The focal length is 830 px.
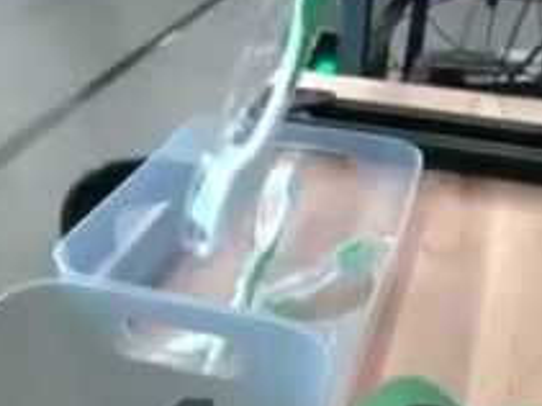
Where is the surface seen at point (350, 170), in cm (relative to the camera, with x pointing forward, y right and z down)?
(62.3, 5.8, -2.2)

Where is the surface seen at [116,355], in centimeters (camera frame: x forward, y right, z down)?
(34.9, -6.6, 6.5)

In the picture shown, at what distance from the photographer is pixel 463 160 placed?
648 millimetres

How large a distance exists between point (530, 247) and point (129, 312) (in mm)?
307

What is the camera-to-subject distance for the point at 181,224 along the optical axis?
519mm

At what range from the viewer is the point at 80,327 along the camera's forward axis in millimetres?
347

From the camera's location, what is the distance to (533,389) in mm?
419

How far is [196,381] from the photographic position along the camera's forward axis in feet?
1.117

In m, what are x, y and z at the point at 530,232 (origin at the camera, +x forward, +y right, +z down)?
(0.566, 0.173, 0.021)

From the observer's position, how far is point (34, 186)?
100.60 inches

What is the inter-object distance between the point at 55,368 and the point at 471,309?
247 millimetres

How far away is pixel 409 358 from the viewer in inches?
17.25

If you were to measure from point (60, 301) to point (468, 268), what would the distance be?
0.905 feet

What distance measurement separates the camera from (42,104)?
124.05 inches

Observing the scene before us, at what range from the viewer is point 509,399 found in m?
0.411

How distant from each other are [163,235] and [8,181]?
2.214m

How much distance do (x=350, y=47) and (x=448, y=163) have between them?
44.38 inches
